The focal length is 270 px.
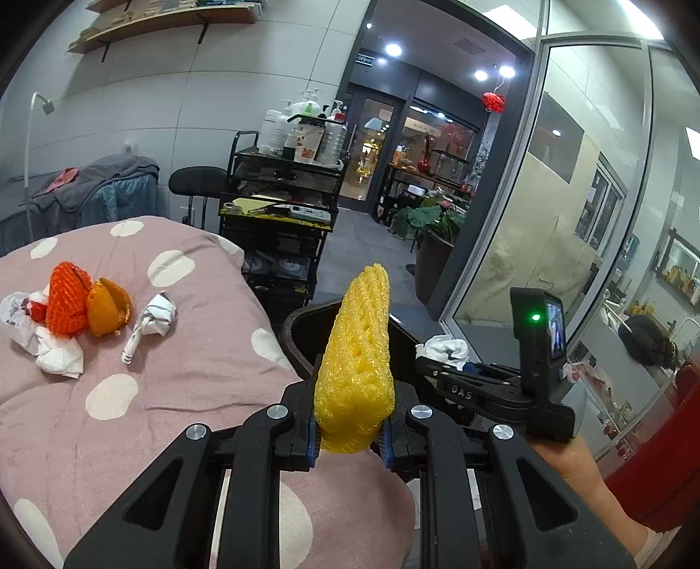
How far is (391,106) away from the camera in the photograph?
3.535 metres

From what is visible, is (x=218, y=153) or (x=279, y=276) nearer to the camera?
(x=279, y=276)

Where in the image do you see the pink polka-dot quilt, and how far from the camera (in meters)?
[175, 372], 0.193 meters

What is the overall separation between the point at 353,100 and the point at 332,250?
2.705 m

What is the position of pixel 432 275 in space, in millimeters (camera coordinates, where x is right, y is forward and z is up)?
(644, 2067, 145)

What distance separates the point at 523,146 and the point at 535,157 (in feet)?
0.517

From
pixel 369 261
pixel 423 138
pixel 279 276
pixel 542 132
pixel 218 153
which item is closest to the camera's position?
pixel 279 276

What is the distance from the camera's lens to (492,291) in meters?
1.679

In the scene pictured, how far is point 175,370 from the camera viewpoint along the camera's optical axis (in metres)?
0.195

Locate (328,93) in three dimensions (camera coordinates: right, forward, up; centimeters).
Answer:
(-10.5, 96.4, 89.9)

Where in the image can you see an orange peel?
(107, 311)

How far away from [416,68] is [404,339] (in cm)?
466.7

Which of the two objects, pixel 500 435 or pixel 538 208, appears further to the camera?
pixel 538 208

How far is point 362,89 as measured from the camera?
334.2 centimetres

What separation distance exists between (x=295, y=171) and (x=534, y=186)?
145.4 centimetres

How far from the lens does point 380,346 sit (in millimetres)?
89

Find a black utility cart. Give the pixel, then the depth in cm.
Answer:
(280, 184), 73.8 cm

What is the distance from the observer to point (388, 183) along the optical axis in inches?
159.23

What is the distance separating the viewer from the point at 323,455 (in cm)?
16.5

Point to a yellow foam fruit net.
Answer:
[356,350]

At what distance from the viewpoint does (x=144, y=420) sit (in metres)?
0.144

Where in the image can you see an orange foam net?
(68,302)

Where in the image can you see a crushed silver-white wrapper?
(151, 322)
